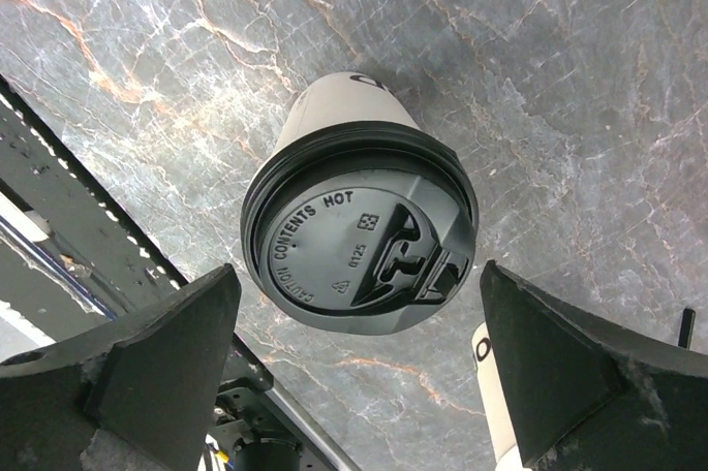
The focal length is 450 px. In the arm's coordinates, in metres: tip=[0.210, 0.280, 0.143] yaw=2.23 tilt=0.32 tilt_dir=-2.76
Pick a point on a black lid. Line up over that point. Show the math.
Black lid: at (361, 218)
Where the gripper would land: (356, 257)
Gap right in the picture ~ 0.001 m
Gap up in the picture ~ 0.017 m
Picture right, in the arm's axes = (cos(yaw), sin(yaw)) = (cos(2.23), sin(2.23)) = (-0.612, 0.790)
Picture up, in the arm's axes = (-sin(yaw), cos(yaw)) = (-0.790, -0.612)
Move = gap right * picture right + gap up * picture up = 0.001 * (-0.612, 0.790) + 0.017 * (-0.790, -0.612) = (-0.014, -0.010) m
Target = tip + move = (0.210, 0.280) + (-0.014, -0.010) = (0.196, 0.270) m
Length of the move = sqrt((-0.014)**2 + (-0.010)**2) = 0.017 m
Lined up already (within 0.02 m)? 0.017 < 0.02, so yes
